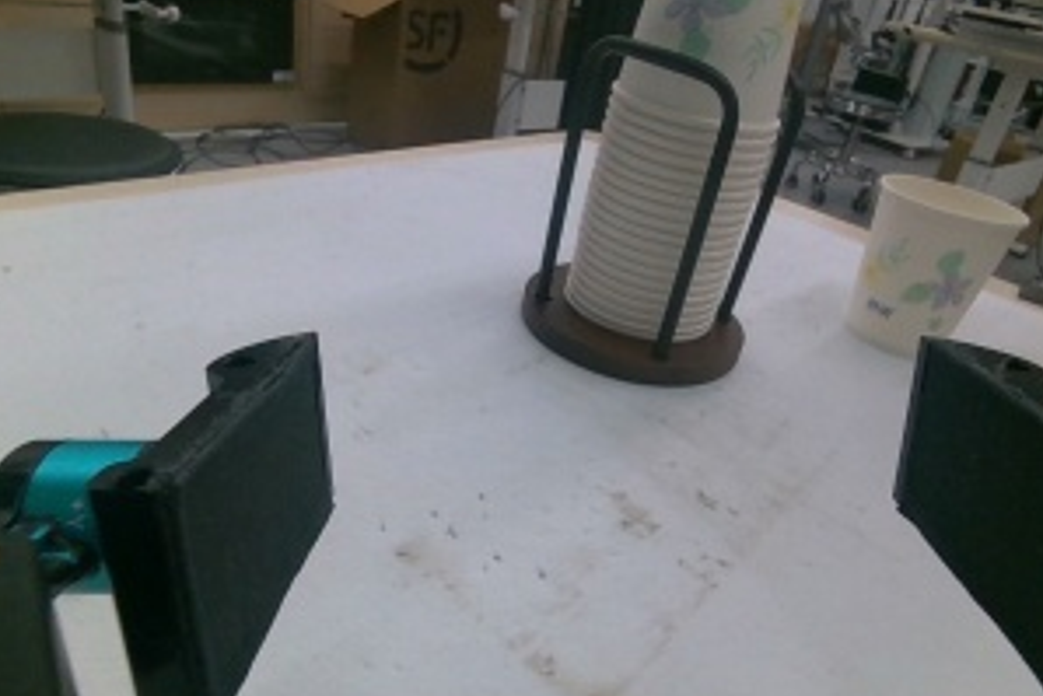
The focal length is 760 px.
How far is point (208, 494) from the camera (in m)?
0.074
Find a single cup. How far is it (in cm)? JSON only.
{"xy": [943, 257], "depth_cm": 37.4}
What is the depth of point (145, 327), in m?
0.300
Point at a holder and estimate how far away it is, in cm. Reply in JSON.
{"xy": [638, 365], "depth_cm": 32.5}
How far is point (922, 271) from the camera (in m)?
0.382
